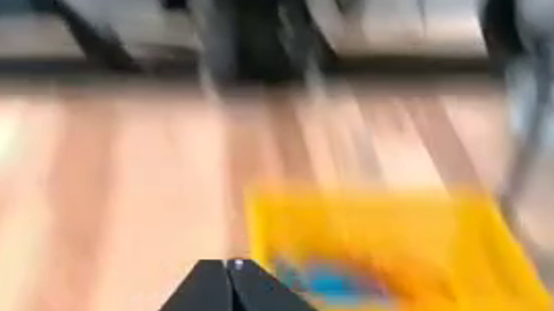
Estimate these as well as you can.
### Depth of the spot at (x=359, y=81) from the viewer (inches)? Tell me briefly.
Estimated at 29.1in.

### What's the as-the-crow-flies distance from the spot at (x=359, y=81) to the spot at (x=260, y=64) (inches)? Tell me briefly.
Looks like 4.4in.

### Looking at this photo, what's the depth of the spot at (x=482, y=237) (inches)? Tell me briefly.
It's 17.9in away.

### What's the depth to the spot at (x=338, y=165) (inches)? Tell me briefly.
Estimated at 23.4in.

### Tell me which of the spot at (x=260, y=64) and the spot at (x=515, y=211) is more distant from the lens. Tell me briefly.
The spot at (x=260, y=64) lies farther out.

